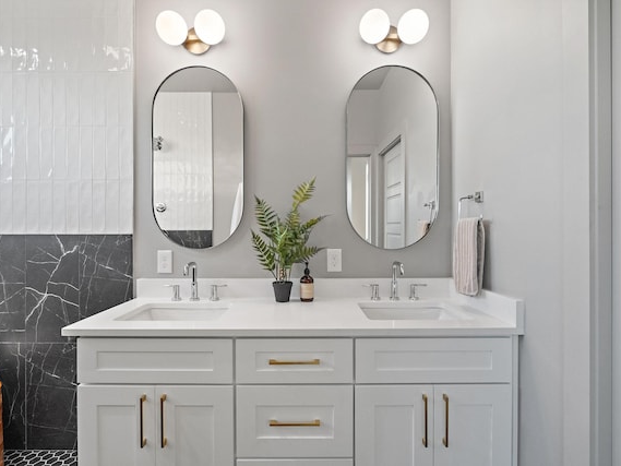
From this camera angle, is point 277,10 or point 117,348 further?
point 277,10

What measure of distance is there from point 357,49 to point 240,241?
1.15m

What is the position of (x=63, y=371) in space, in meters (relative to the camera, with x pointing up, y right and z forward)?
(-0.70, -1.24, 1.87)

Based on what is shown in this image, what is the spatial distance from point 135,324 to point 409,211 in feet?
4.42

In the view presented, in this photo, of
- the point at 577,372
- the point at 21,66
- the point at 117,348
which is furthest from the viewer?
the point at 21,66

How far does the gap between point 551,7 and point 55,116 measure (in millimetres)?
2145

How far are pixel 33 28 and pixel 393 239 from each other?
2.10 meters

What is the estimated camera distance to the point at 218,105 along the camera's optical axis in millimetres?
1911

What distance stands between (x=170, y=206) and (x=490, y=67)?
158 cm

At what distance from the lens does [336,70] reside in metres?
1.94

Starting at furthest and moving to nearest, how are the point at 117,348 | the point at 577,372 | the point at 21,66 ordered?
the point at 21,66
the point at 117,348
the point at 577,372

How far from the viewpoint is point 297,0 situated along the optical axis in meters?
1.95

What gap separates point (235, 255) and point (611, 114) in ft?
5.11

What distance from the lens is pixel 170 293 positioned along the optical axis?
1924 mm

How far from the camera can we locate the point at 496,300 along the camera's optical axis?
58.9 inches

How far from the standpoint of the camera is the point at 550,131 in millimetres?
1217

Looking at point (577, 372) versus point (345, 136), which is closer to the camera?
point (577, 372)

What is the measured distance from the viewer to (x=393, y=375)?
4.44 ft

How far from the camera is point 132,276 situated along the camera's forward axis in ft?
6.27

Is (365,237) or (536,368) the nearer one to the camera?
(536,368)

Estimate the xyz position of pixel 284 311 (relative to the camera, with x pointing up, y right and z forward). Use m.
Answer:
(-0.33, -0.11, 1.62)

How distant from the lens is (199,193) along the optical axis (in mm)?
1910

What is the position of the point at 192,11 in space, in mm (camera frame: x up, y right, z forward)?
(1137, -606, 1934)
